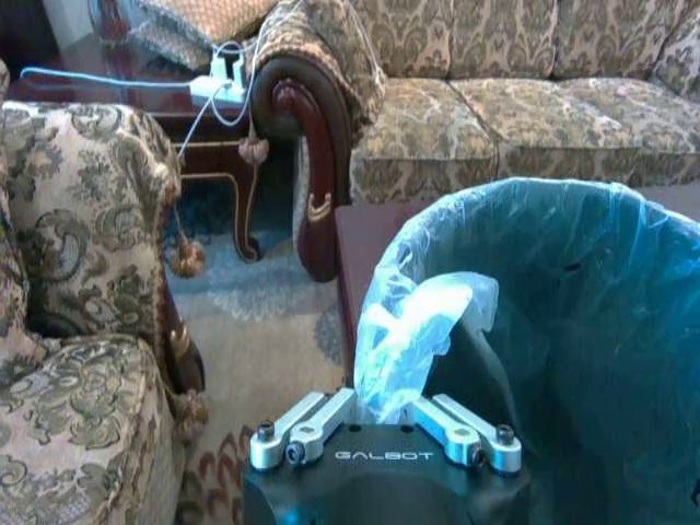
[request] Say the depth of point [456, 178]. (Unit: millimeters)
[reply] 1221 millimeters.
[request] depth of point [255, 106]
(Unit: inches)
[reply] 42.7 inches.
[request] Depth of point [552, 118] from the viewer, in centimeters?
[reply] 132.3 centimeters.
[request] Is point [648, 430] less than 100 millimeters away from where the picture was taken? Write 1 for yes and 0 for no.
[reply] 0
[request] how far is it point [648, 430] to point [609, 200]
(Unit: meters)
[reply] 0.118 meters.
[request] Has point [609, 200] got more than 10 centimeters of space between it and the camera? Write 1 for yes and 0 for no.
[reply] 1
